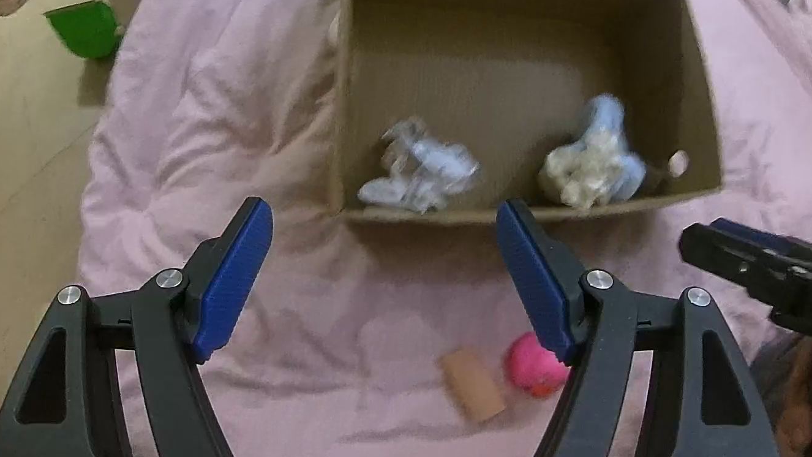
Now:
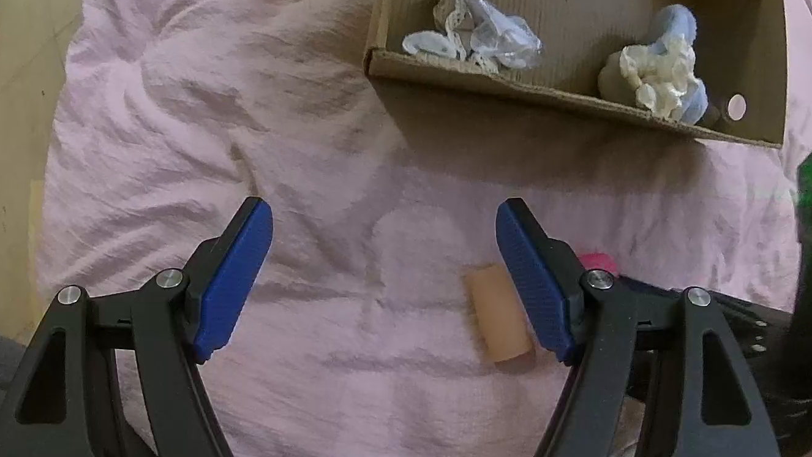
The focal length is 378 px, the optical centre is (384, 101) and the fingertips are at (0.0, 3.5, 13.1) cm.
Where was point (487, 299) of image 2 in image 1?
[463, 374]
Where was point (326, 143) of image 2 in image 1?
[312, 272]
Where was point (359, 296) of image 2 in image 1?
[355, 385]
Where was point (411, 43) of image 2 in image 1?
[365, 192]
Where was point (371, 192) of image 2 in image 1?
[353, 306]
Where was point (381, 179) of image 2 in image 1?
[359, 295]
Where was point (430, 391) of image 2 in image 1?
[424, 452]
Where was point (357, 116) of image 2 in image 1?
[335, 248]
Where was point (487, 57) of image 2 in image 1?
[428, 192]
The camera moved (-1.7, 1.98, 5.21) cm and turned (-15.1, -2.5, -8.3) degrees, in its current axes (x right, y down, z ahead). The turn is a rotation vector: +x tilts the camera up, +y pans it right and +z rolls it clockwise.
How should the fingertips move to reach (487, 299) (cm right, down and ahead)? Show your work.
Match in image 1: (463, 374)
Lens distortion: too large to triangulate
Estimated depth ≈ 16.5 cm
Right of the camera ≈ 5.1 cm
Down from the camera ≈ 9.9 cm
Offset = (right, down, depth) − fingertips = (5.1, 9.9, 16.5) − (0.0, 3.5, 13.1) = (5.1, 6.4, 3.4) cm
Between the fingers? no
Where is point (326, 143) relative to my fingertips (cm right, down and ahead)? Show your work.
Match in image 1: (312, 272)
Lens distortion: too large to triangulate
Estimated depth ≈ 18.6 cm
Right of the camera = (x − centre x) × depth ÷ focal length = (326 − 384) × 18.6 ÷ 378 = -2.9 cm
Down from the camera = (y − centre y) × depth ÷ focal length = (143 − 101) × 18.6 ÷ 378 = 2.1 cm
Offset = (right, down, depth) − fingertips = (-2.9, 2.1, 18.6) − (0.0, 3.5, 13.1) = (-2.9, -1.4, 5.5) cm
Between the fingers? no
